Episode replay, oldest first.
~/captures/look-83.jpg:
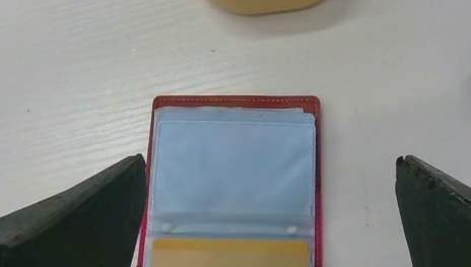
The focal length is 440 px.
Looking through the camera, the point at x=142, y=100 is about 28 cm away.
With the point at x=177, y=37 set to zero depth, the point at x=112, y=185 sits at -17 cm.
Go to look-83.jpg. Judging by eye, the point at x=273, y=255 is 24 cm from the camera.
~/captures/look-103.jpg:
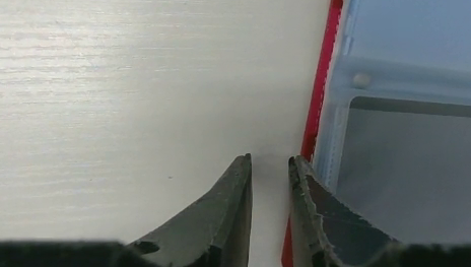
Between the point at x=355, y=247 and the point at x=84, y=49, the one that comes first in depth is the point at x=355, y=247.
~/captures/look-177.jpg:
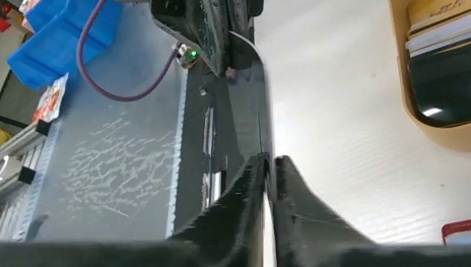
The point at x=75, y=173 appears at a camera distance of 73 cm.
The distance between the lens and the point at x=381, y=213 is 34 cm.
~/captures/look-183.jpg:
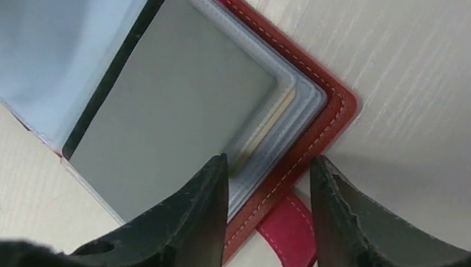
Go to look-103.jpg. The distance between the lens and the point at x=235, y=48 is 14 cm.
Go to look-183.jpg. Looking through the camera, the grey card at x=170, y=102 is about 16 cm away.
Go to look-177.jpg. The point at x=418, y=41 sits 35 cm from the camera.
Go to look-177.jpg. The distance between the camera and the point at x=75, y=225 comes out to 65 cm.
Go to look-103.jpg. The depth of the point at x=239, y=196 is 11 cm.
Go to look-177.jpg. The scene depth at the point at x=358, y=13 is 46 cm.
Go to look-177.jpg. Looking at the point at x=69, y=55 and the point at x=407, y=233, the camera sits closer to the point at x=407, y=233.
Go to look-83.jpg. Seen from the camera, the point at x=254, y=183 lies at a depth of 25 cm.
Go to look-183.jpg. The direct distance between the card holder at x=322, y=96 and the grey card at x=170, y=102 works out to 5 cm.
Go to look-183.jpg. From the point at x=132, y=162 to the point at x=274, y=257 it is 6 cm.
